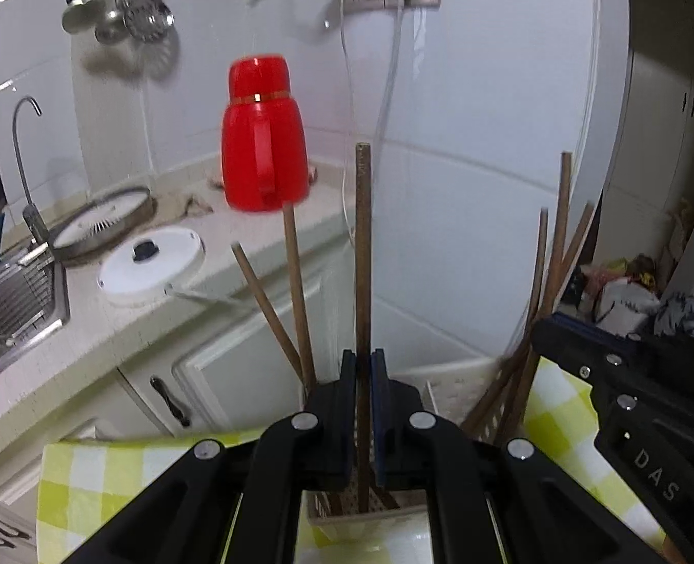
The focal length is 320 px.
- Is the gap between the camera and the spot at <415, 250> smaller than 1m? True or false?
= True.
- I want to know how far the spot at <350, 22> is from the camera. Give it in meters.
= 0.369
